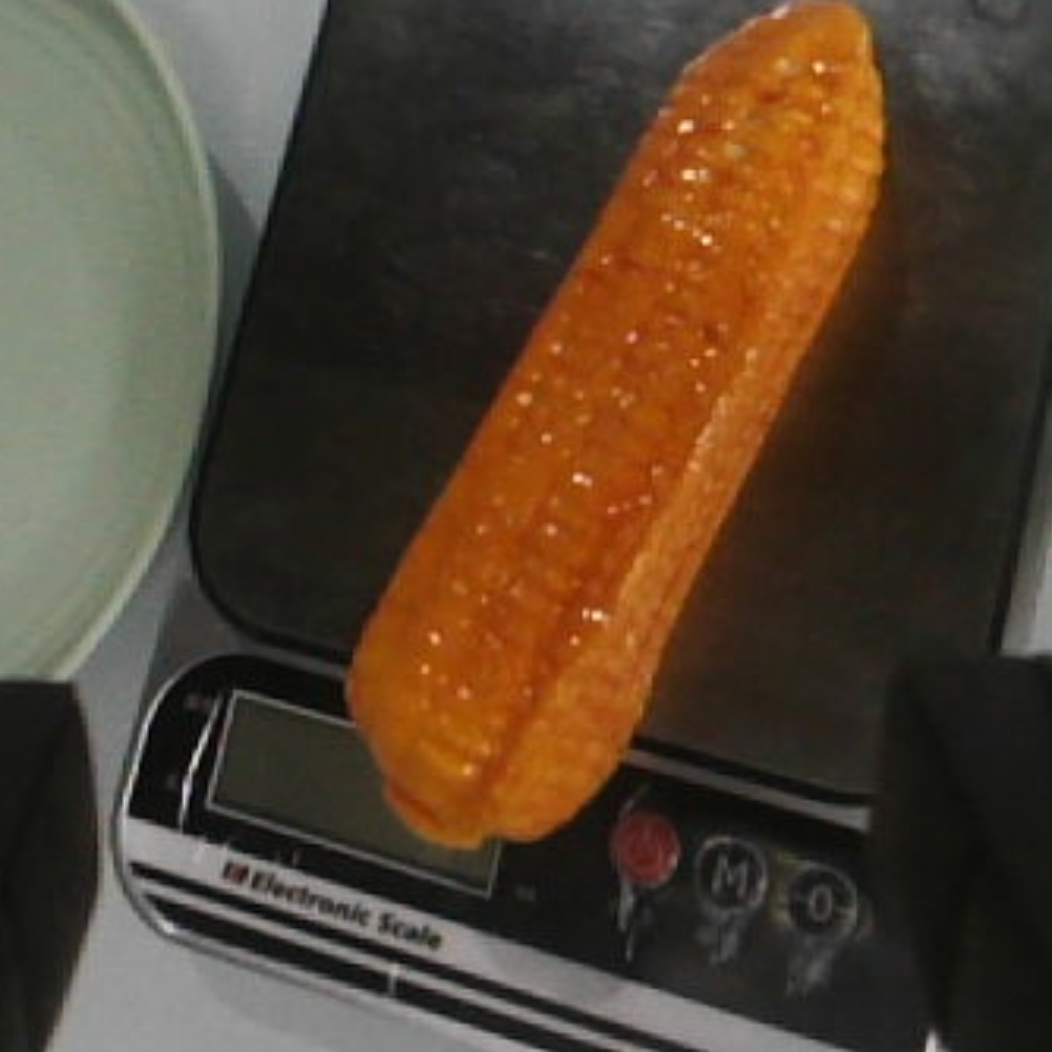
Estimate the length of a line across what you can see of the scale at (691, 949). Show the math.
Actual size ≈ 13.8 cm
Edge pixels: (215, 421), (1023, 570)
Apparent size = √((1023 − 215)² + (570 − 421)²) = 822 px
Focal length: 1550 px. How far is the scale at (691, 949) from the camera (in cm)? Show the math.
Distance = focal length × actual size / apparent size = 1550 × 13.8 / 822 = 26.0 cm
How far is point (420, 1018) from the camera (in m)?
0.266
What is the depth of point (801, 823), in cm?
25.5
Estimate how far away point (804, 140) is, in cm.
22.7
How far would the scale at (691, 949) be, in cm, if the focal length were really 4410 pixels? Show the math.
Distance = focal length × actual size / apparent size = 4410 × 13.8 / 822 = 74.0 cm
